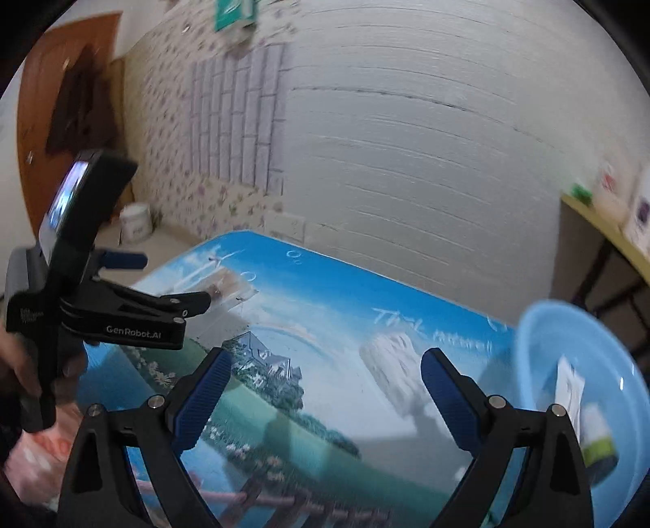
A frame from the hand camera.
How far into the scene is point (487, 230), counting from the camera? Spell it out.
Five hundred ninety-nine millimetres
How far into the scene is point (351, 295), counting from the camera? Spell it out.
Two hundred ninety-one millimetres
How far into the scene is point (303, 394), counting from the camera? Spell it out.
One hundred eighty millimetres
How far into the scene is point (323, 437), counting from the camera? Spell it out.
One hundred fifty-two millimetres
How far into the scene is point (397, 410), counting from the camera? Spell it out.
One hundred seventy-three millimetres
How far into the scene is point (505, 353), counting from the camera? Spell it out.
Two hundred twenty-seven millimetres
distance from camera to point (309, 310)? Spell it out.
Two hundred sixty-one millimetres
